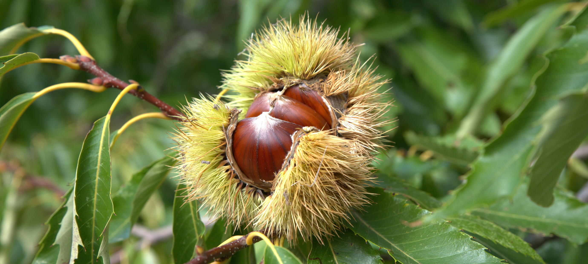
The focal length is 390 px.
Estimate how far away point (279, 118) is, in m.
0.141
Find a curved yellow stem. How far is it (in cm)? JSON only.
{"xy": [70, 86], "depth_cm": 15.8}
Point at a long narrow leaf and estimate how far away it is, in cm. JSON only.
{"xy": [494, 234], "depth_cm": 15.7}
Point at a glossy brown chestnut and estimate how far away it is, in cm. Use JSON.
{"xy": [287, 110], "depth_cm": 14.1}
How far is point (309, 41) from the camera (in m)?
0.148
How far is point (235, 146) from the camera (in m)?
0.141
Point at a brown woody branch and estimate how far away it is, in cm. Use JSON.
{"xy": [120, 85], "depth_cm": 16.0}
